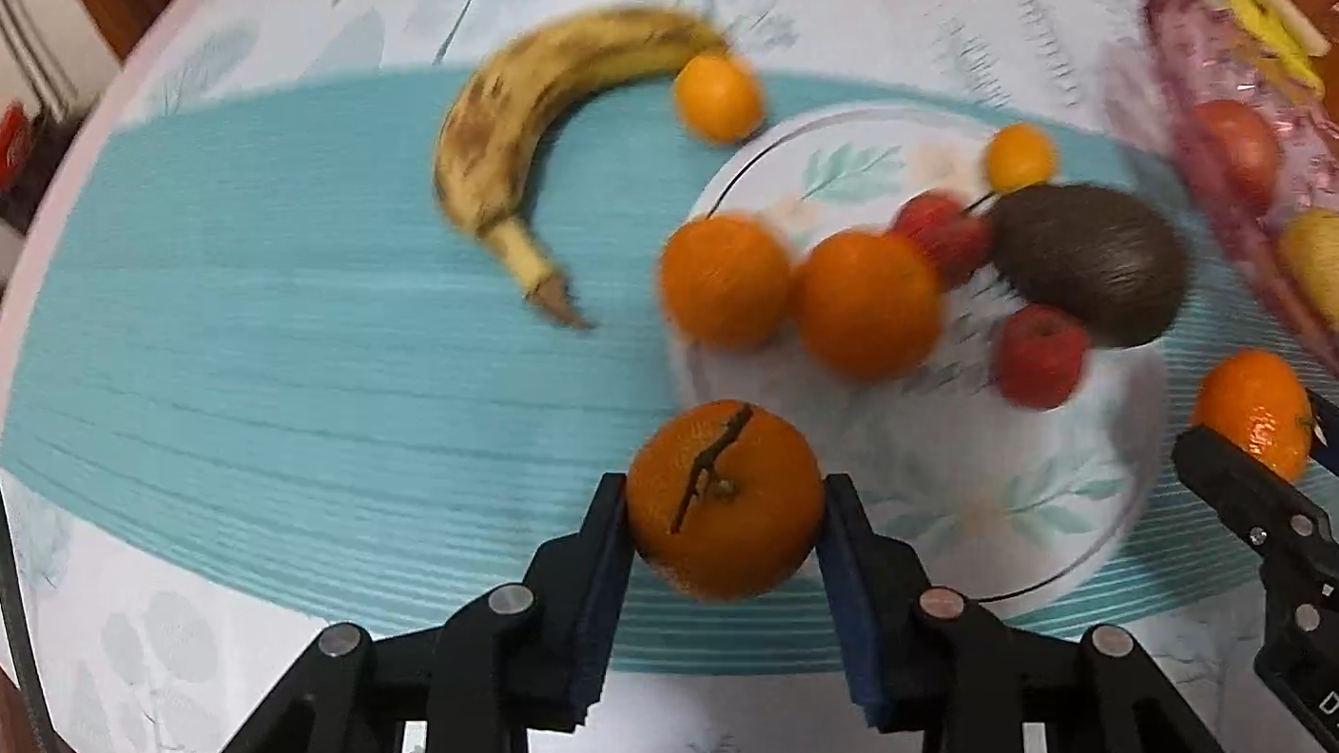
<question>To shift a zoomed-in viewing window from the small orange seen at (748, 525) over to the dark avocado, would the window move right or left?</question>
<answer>Right</answer>
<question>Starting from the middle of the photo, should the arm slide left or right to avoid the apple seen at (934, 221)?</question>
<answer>Left</answer>
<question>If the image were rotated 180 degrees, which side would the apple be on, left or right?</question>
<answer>Left</answer>
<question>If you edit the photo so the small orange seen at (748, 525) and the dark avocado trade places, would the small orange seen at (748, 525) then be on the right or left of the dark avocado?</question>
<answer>Right</answer>
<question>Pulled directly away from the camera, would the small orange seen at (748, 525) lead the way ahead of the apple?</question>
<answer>No</answer>
